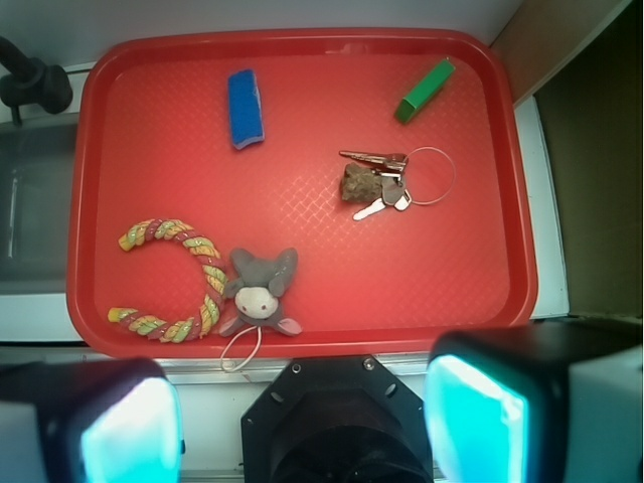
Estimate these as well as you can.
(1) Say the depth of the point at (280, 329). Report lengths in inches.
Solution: Roughly 10.5 in
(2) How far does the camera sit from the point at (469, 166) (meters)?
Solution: Roughly 0.309 m
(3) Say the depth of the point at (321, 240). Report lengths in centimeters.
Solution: Roughly 29.7 cm
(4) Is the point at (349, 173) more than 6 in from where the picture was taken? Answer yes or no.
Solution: Yes
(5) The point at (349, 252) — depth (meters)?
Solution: Roughly 0.296 m
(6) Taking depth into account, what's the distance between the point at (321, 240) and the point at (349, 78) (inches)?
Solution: Roughly 6.5 in
